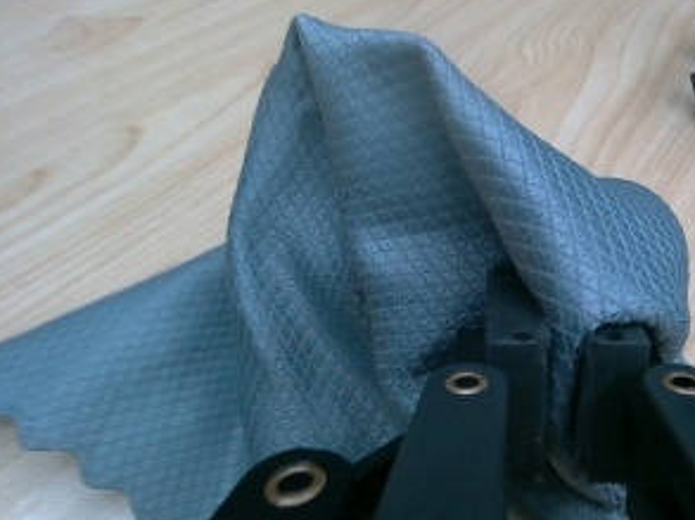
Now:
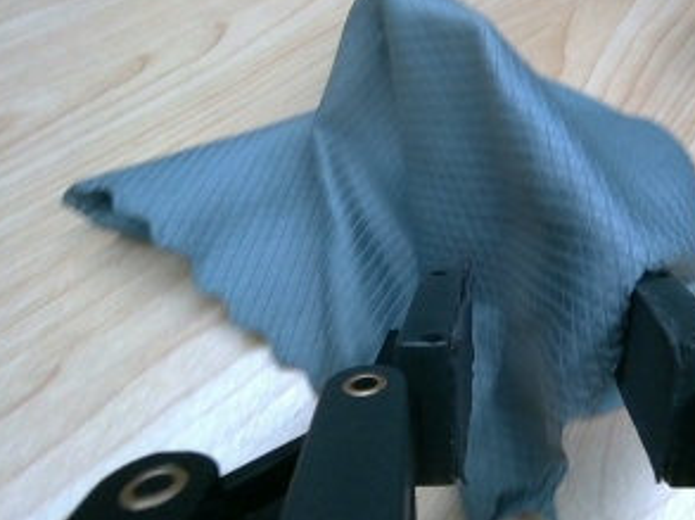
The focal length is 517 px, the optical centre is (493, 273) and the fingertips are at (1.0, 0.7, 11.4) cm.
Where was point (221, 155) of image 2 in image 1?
[118, 311]
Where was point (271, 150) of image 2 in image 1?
[177, 298]
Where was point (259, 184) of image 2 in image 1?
[162, 341]
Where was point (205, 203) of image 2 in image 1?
[93, 379]
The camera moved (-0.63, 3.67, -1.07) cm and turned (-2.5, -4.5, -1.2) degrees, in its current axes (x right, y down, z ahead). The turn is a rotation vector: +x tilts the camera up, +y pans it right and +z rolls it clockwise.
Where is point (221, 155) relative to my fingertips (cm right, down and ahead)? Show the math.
In image 1: (118, 311)
Lens distortion: small
Corrected for the turn = (118, 311) rotated by (2.5, 4.5, 1.2) degrees = (177, 280)
Parallax in y = 280 - 155 = 125 px
Pixels from centre = 280 - 273 = 7 px
Depth = (focal length · move down - pixels from centre · move ahead) / parallax = (517 · 3.67 - 7 · (-1.07)) / 125 = (1897.39 - (-7.49)) / 125 = 1904.88 / 125 = 15.2 cm
Right of the camera = (x - centre x) · depth / focal length = (221 - 493) · 15.2 / 517 = -8.0 cm
Down from the camera = (y - centre y) · depth / focal length = (155 - 273) · 15.2 / 517 = -3.5 cm
From the fingertips = (right, down, depth) - fingertips = (-8.0, -3.5, 15.2) - (1.0, 0.7, 11.4) = (-9.0, -4.2, 3.8) cm
Would the fingertips close on that exact spot? no
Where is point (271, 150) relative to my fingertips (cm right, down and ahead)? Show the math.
In image 1: (177, 298)
Lens distortion: small
Corrected for the turn = (177, 298) rotated by (2.5, 4.5, 1.2) degrees = (230, 269)
Parallax in y = 269 - 150 = 119 px
Pixels from centre = 269 - 273 = -4 px
Depth = (focal length · move down - pixels from centre · move ahead) / parallax = (517 · 3.67 - (-4) · (-1.07)) / 119 = (1897.39 - 4.28) / 119 = 1893.11 / 119 = 15.9 cm
Right of the camera = (x - centre x) · depth / focal length = (271 - 493) · 15.9 / 517 = -6.8 cm
Down from the camera = (y - centre y) · depth / focal length = (150 - 273) · 15.9 / 517 = -3.8 cm
From the fingertips = (right, down, depth) - fingertips = (-6.8, -3.8, 15.9) - (1.0, 0.7, 11.4) = (-7.8, -4.5, 4.5) cm
Would the fingertips close on that exact spot? no
